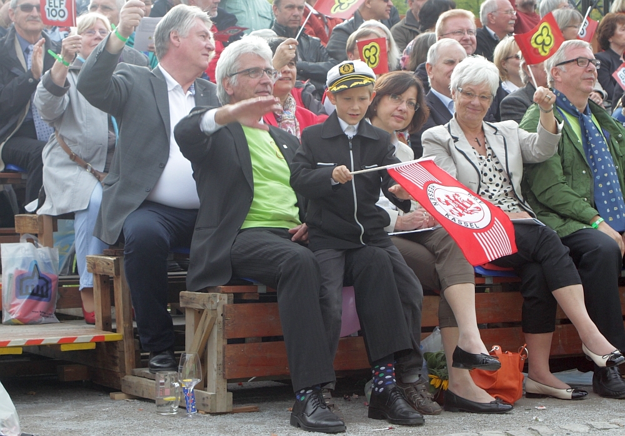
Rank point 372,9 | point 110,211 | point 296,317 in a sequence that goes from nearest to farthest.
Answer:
point 296,317
point 110,211
point 372,9

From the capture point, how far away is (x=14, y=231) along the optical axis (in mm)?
12398

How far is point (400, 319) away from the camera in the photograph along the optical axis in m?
8.20

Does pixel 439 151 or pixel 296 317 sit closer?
pixel 296 317

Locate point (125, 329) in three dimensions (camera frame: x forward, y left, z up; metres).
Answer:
(9.45, 1.06, -0.63)

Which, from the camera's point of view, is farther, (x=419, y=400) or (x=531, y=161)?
(x=531, y=161)

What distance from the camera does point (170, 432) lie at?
7.48 m

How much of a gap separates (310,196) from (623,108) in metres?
4.92

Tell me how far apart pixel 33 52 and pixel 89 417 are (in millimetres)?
4502

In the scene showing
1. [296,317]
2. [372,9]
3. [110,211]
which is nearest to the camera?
[296,317]

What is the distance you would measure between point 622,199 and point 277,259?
3.51m

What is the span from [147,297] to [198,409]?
0.70 m

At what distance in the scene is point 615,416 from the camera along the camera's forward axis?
328 inches

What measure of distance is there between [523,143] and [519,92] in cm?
165

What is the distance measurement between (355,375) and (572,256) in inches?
59.4

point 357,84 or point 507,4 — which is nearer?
point 357,84

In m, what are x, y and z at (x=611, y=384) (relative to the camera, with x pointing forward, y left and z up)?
(9.31, -1.67, -0.93)

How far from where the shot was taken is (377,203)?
9812 millimetres

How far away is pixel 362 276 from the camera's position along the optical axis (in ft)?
27.3

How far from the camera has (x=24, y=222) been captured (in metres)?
11.1

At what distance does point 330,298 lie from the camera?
8148 millimetres

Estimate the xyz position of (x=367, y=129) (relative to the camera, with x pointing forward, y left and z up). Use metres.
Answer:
(8.92, -0.29, 0.47)

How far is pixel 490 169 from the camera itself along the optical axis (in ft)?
33.3
